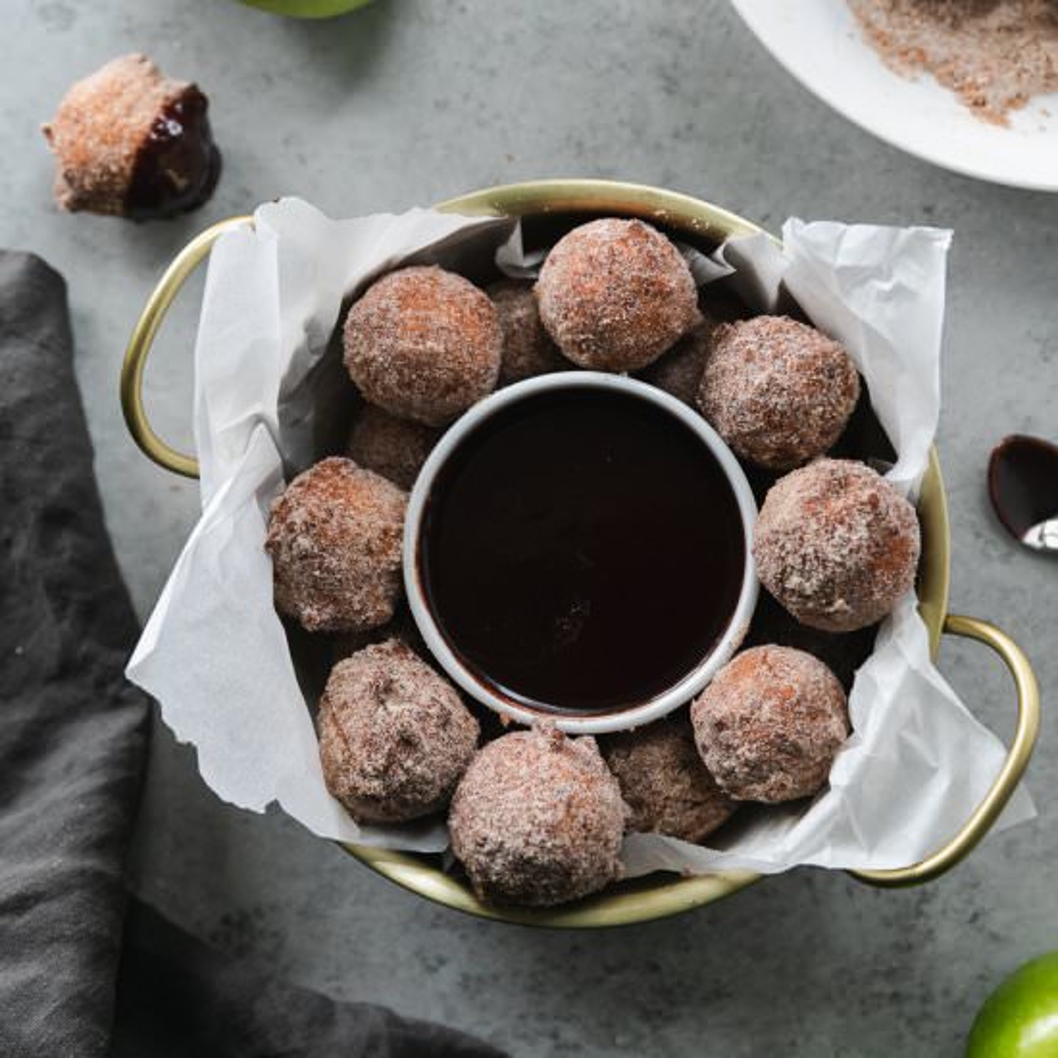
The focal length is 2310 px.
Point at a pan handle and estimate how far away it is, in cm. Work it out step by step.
Location: (1003, 776)
Edge pixels: (932, 880), (1020, 649)
Size in pixels = √((1020 − 932)² + (880 − 649)²) = 247 px
Real size ≈ 5.9 cm
Depth = focal length × real size / size in pixels = 2310 × 5.9 / 247 = 55.2 cm
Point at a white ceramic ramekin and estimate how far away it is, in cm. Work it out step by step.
Location: (451, 656)
Edge pixels: (501, 391), (654, 718)
Size in pixels = √((654 − 501)² + (718 − 391)²) = 361 px
Real size ≈ 9.2 cm
Depth = focal length × real size / size in pixels = 2310 × 9.2 / 361 = 58.9 cm
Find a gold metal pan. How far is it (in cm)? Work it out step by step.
Location: (930, 574)
Edge pixels: (229, 220), (937, 874)
Size in pixels = √((937 − 229)² + (874 − 220)²) = 964 px
Real size ≈ 24.2 cm
Depth = focal length × real size / size in pixels = 2310 × 24.2 / 964 = 58.0 cm
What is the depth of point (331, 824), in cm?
57.9
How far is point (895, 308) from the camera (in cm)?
58.1
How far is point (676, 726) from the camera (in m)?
0.599
